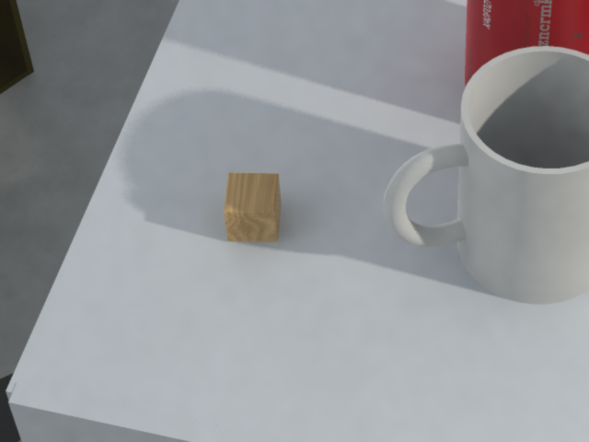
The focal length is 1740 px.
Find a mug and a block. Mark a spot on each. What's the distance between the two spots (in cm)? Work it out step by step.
Mug: at (505, 200), depth: about 74.1 cm
Block: at (252, 207), depth: about 80.5 cm
Difference in the image plane: about 10.9 cm
Depth difference = 80.5 - 74.1 = 6.4 cm
Distance = sqrt(difference in the image plane^2 + depth difference^2) = sqrt(10.9^2 + 6.4^2) = 12.6 cm
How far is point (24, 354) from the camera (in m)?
0.79
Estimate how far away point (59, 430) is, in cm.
78.2
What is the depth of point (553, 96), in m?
0.78
